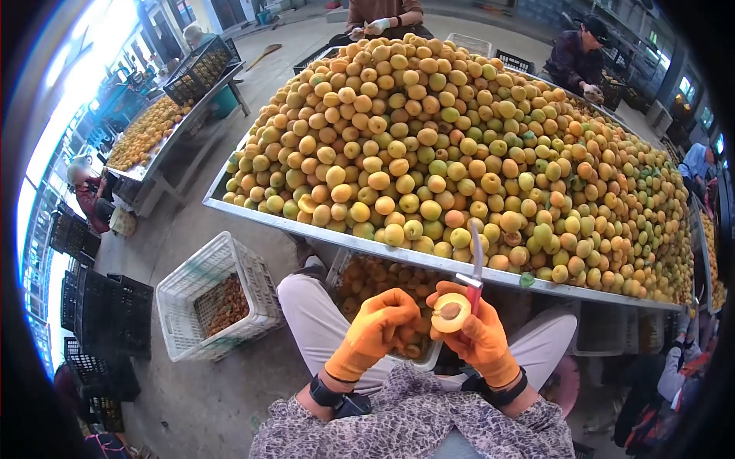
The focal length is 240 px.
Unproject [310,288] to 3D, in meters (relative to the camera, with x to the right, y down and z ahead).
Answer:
(-0.145, 0.132, 0.492)

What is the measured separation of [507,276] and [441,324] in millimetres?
256

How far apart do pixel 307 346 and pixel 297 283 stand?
142 mm

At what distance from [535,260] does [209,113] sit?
82.05 inches

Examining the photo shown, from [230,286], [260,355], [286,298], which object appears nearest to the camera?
[286,298]

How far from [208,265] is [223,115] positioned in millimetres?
1145

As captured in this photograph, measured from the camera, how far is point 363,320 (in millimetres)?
278

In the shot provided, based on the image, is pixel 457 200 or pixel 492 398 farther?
pixel 457 200

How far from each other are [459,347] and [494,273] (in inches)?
8.63

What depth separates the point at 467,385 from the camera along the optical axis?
1.012 ft

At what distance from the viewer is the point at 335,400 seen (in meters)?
0.27

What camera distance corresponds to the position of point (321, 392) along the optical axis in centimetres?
27.0

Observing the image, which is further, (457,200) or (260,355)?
(260,355)

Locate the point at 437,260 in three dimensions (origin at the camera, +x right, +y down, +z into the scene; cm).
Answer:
(12.0, 6.4, 45.4)

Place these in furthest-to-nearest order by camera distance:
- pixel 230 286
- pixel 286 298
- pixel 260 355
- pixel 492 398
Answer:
pixel 230 286
pixel 260 355
pixel 286 298
pixel 492 398

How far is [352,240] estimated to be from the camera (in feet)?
1.63

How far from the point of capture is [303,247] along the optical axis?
92.6 centimetres

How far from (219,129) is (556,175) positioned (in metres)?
1.81

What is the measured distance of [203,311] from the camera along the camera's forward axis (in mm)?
846

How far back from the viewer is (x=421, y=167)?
0.55 meters

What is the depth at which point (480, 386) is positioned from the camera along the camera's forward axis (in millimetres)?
291

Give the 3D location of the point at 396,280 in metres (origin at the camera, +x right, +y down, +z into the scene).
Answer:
(0.061, 0.160, 0.715)

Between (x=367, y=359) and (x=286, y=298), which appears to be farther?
(x=286, y=298)
